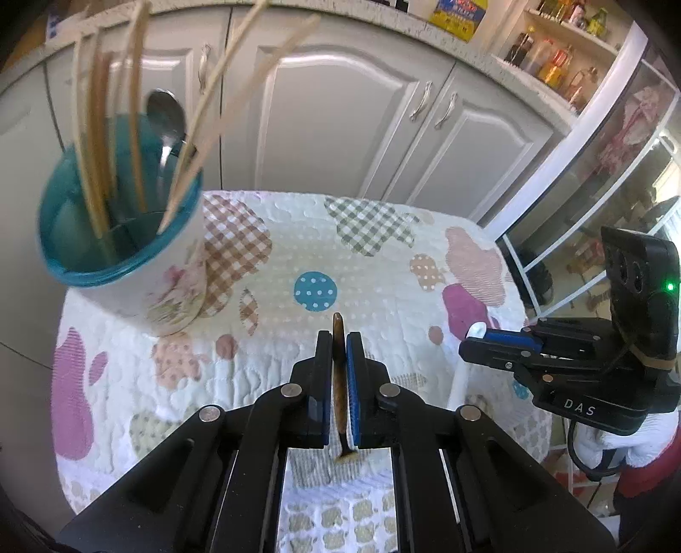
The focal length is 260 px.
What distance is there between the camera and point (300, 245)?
0.271 m

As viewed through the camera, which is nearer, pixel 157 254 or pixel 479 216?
pixel 157 254

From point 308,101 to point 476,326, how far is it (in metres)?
0.502

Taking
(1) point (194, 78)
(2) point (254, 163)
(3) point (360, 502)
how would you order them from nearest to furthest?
1. (3) point (360, 502)
2. (1) point (194, 78)
3. (2) point (254, 163)

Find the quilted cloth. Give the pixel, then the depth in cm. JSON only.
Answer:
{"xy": [297, 255], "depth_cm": 26.5}

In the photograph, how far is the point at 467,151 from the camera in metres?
0.596

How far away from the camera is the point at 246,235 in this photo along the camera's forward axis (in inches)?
10.19

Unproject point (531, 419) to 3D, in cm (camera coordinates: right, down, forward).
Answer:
(25.1, 18.2, 23.1)

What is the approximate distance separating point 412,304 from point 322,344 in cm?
18.5

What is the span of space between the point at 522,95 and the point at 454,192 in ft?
1.293

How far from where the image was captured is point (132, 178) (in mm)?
140

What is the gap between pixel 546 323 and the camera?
159 millimetres

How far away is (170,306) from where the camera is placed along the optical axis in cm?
15.2

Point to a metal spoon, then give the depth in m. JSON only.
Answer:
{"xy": [166, 116], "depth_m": 0.114}

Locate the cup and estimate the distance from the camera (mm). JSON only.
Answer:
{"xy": [141, 272], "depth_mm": 104}

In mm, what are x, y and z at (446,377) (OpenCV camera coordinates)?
(112, 101, 238)

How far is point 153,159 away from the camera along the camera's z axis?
5.61 inches

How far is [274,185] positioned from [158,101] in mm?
545

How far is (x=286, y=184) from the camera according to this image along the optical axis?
63.7 cm

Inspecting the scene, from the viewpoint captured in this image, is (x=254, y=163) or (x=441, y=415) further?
(x=254, y=163)
